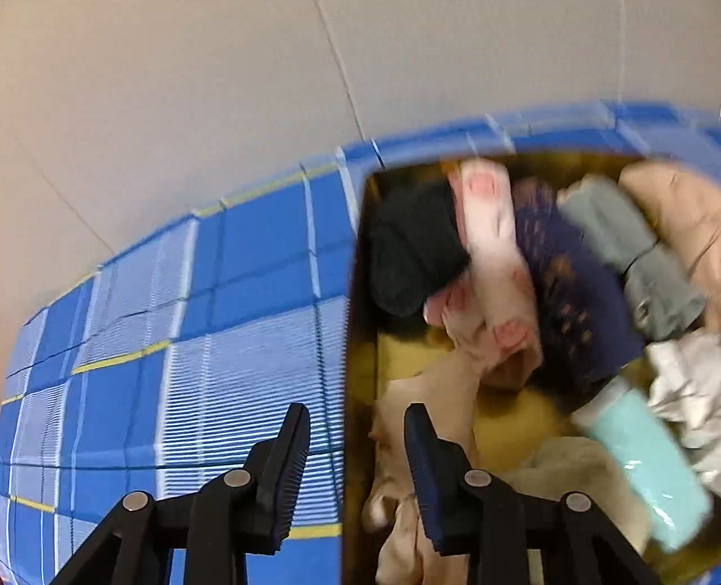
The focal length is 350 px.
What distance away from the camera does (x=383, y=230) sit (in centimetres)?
22.8

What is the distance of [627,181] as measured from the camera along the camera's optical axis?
20.8cm

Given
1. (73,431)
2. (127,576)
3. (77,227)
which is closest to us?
(127,576)

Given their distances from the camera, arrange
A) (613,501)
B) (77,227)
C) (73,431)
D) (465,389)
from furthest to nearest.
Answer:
(77,227), (73,431), (465,389), (613,501)

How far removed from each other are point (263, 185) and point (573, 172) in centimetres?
32.1

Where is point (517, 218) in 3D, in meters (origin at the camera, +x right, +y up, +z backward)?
(0.098, 0.048, -0.200)

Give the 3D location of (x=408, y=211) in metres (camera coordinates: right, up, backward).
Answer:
(0.032, 0.054, -0.225)

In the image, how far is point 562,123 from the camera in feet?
1.110

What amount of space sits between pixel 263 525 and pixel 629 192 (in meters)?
0.304

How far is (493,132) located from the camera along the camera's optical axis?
347 mm

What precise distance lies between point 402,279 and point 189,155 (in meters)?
0.308

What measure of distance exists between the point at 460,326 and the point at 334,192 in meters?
0.218

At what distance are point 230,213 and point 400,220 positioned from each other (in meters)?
0.227

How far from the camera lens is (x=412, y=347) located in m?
0.210

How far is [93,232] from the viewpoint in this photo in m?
0.384

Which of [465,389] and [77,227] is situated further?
[77,227]

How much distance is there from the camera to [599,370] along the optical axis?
0.140 meters

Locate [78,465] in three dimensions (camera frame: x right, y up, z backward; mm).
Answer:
(-276, -161, -223)

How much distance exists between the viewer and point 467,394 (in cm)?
15.3

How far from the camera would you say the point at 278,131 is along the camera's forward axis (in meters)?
0.357

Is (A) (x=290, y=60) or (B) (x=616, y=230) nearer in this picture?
(B) (x=616, y=230)

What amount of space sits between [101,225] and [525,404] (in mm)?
522

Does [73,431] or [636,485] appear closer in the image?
[636,485]
